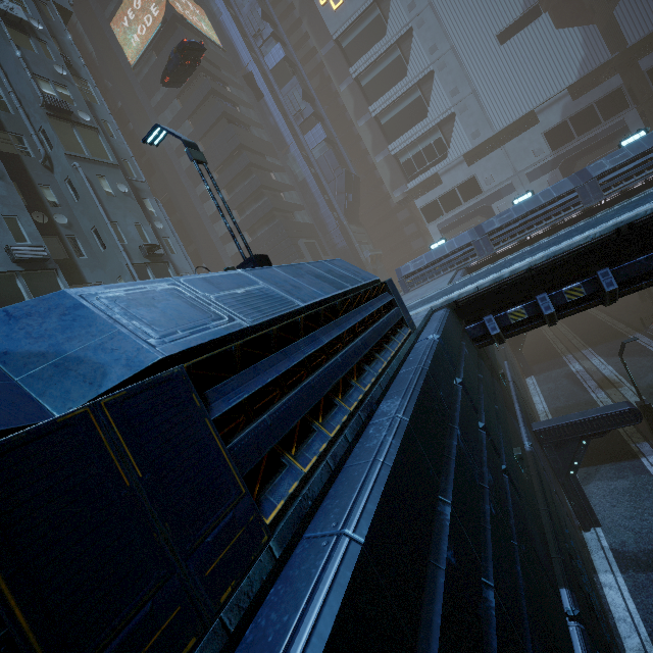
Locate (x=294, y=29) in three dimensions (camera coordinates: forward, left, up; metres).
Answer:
(62.38, 6.14, 56.82)

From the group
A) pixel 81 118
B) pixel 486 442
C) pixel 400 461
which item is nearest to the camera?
pixel 400 461

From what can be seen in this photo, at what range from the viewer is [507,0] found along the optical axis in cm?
3750

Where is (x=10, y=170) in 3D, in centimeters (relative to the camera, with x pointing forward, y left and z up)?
(1623, 1570, 774)

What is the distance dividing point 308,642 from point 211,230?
43298mm

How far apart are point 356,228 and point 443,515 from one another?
48.2 metres

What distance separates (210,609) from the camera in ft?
5.01

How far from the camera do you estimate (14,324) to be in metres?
1.96

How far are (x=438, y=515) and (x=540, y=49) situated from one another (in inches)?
2098

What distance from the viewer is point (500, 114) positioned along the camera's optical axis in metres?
40.2

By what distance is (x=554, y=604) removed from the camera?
5848mm

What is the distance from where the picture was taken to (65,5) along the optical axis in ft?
78.6

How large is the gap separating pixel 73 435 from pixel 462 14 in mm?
56637

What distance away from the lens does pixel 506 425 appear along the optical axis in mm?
8438

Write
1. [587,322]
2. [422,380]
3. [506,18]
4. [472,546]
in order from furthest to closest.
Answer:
[506,18] → [587,322] → [422,380] → [472,546]

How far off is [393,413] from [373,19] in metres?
58.6

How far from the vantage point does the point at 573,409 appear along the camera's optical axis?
2217 centimetres

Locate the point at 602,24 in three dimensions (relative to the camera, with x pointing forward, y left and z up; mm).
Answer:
(42000, -35503, 38784)

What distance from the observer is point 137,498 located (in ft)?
4.83

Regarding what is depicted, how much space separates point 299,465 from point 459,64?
53.6m

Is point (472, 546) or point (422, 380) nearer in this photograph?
point (472, 546)

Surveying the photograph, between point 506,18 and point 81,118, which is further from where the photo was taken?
point 506,18

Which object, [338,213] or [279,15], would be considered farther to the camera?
[279,15]
